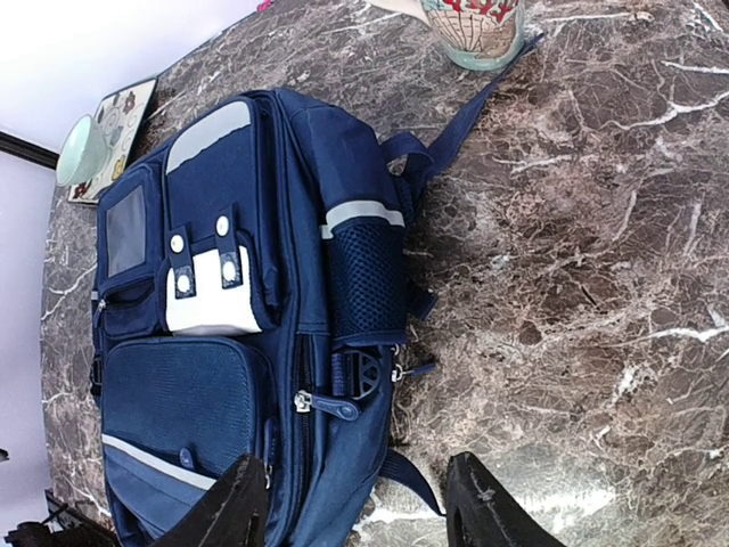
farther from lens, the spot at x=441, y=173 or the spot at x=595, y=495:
The spot at x=441, y=173.
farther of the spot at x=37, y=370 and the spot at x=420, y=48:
The spot at x=37, y=370.
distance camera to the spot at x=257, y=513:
8.7 cm.
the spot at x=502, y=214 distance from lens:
26.8 cm.
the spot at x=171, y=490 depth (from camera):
25.3 cm.
